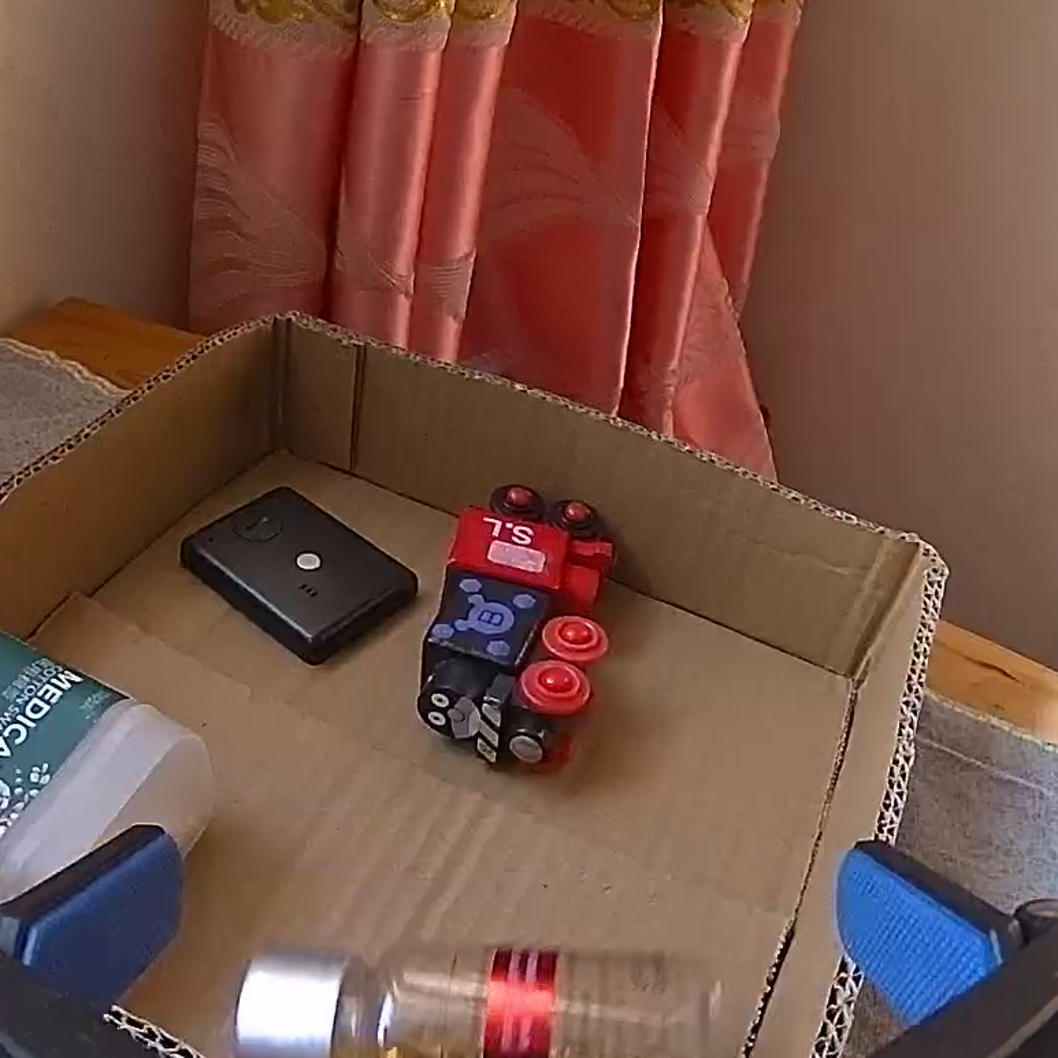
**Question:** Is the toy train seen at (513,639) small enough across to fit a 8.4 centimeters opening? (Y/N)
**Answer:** Y

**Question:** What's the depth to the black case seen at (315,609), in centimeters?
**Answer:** 32

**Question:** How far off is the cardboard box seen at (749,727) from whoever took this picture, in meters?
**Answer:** 0.33

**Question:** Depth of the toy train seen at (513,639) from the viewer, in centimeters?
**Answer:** 30

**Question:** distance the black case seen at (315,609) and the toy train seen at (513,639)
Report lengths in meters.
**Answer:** 0.07

